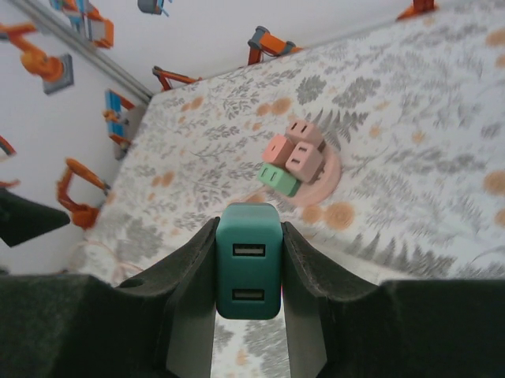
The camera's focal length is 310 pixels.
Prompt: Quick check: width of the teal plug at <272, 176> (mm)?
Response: About 27 mm.

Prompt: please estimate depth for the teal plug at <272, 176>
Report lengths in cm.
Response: About 40.7 cm.

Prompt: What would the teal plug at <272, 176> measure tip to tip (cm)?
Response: About 5.8 cm.

